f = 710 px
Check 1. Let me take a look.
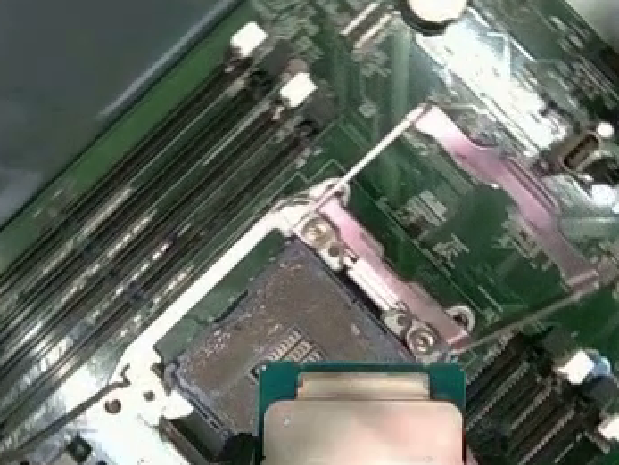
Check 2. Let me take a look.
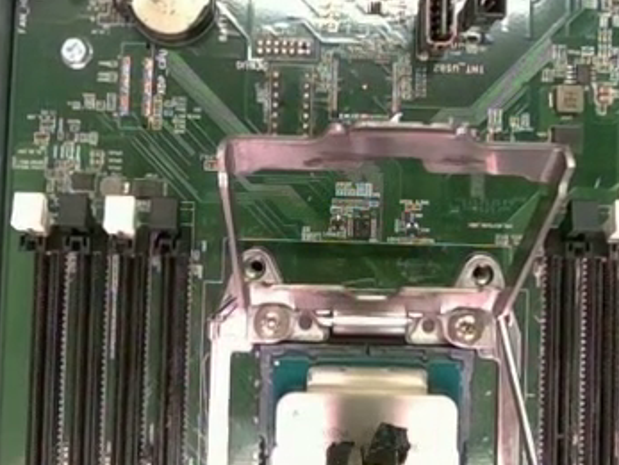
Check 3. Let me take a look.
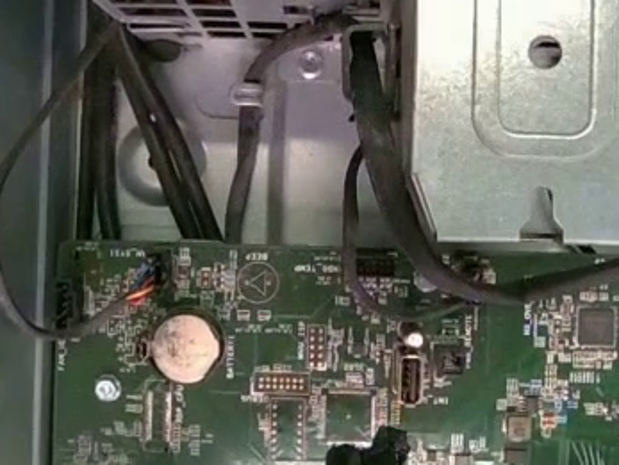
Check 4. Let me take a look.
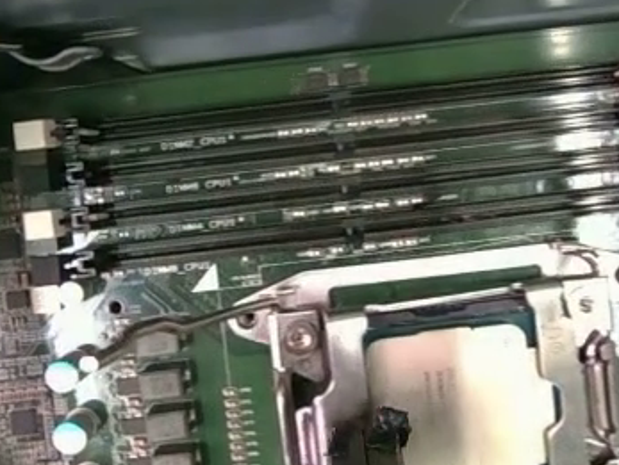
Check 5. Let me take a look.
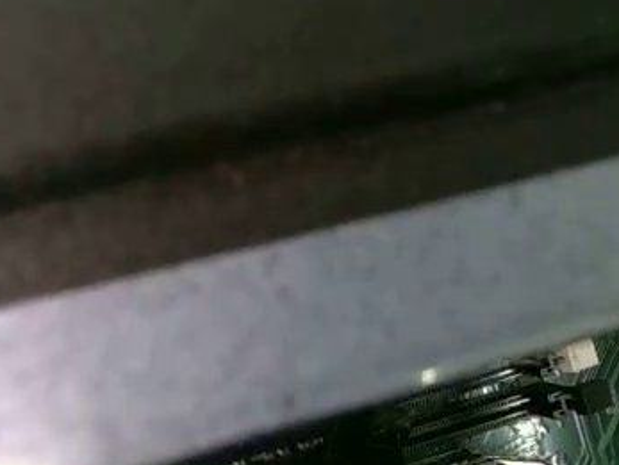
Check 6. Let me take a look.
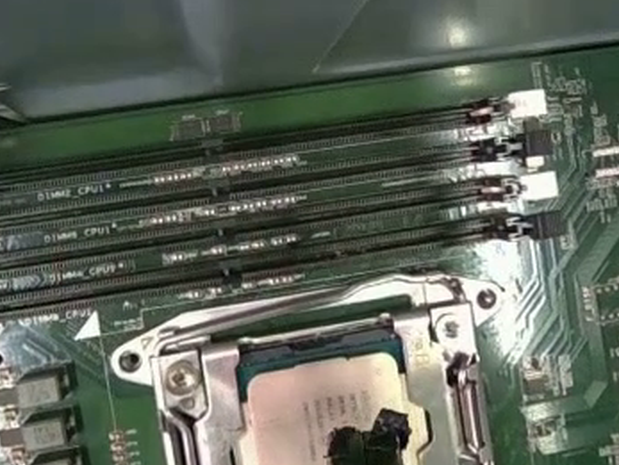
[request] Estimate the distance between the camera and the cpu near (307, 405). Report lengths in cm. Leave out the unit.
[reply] 18.2
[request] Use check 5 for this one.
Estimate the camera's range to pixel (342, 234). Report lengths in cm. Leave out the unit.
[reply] 2.7
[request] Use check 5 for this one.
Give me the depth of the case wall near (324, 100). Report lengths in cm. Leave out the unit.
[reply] 2.6
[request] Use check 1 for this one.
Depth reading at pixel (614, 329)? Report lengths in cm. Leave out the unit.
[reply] 22.5
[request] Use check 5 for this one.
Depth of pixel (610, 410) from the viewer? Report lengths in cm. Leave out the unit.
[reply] 18.4
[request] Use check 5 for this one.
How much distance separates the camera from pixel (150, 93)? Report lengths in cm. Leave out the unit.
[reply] 2.5
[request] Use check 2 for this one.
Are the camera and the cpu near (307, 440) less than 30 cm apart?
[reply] yep
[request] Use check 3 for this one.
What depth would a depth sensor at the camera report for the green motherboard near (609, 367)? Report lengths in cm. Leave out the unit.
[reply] 21.7
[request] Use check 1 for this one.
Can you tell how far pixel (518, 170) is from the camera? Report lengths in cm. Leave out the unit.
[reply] 22.3
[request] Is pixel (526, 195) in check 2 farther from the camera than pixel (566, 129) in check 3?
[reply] yep
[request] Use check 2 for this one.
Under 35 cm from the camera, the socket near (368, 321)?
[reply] yep
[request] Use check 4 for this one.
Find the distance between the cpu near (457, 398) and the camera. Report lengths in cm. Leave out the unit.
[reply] 17.2
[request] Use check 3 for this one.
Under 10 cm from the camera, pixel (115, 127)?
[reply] nope
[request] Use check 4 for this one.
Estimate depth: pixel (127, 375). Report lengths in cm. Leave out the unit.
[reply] 18.0
